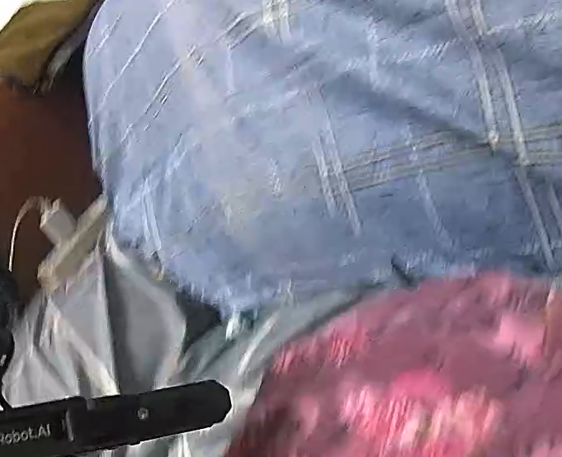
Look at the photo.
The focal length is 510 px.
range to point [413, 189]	35.0 centimeters
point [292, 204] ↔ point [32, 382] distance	39.0 centimeters
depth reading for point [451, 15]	29.3 centimeters
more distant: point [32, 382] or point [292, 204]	point [32, 382]
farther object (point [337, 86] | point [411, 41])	point [337, 86]
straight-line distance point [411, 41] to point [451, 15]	3.4 centimeters
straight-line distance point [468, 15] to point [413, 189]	12.8 centimeters
